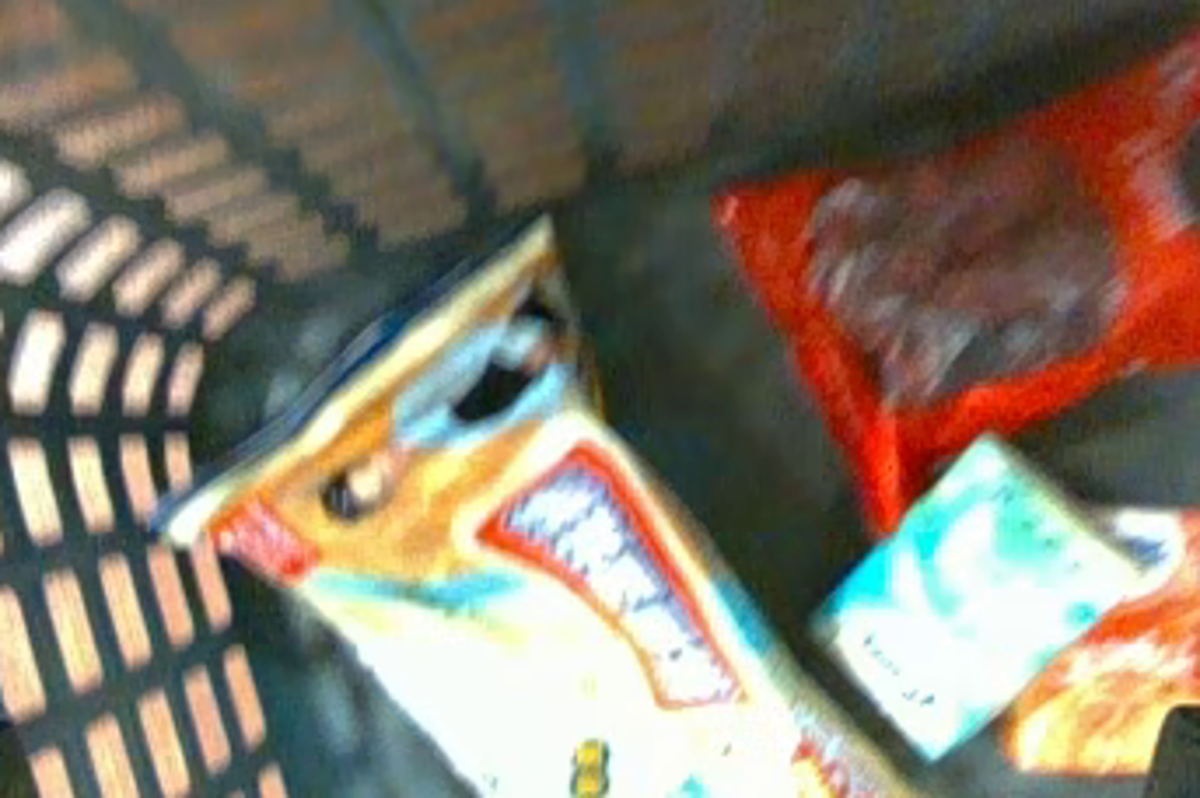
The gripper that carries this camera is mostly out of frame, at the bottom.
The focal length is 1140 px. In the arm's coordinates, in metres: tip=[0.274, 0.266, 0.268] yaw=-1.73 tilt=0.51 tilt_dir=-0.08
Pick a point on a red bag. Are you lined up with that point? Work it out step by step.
Red bag: pixel (998, 271)
Going straight down, the gripper lands at: (630, 548)
Gap right in the image ≈ 0.096 m
Gap up in the image ≈ 0.072 m
Image right, in the arm's axes = (cos(yaw), sin(yaw)) = (cos(-1.73), sin(-1.73)) = (-0.159, -0.987)
Image up, in the arm's axes = (-sin(yaw), cos(yaw)) = (0.987, -0.159)
Move = gap right × image right + gap up × image up = 0.096 × (-0.159, -0.987) + 0.072 × (0.987, -0.159) = (0.056, -0.106) m
New position = tip + move = (0.274, 0.266) + (0.056, -0.106) = (0.330, 0.160) m
Length of the move = √(0.056² + (-0.106)²) = 0.120 m
Lined up (within 0.02 m)? 0.120 ≥ 0.02, so no
